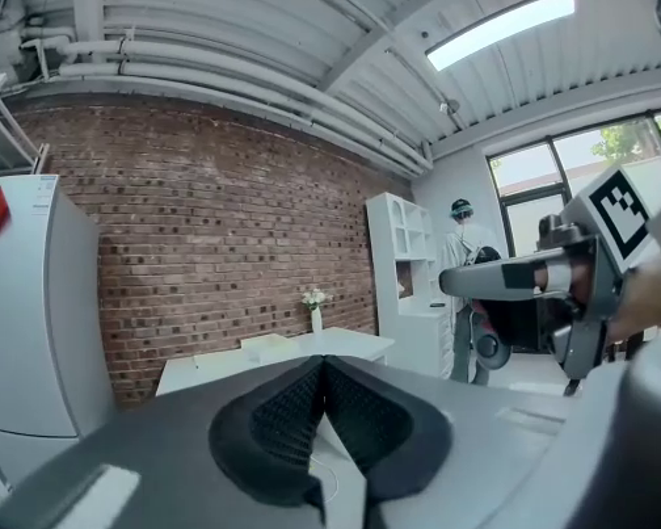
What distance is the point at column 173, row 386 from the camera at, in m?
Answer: 0.607
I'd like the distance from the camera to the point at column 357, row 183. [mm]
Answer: 2038
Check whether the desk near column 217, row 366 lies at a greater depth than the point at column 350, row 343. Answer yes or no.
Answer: no
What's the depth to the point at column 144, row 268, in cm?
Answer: 84.7
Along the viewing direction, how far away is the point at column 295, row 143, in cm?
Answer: 157.8
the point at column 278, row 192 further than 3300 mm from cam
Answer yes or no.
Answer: no
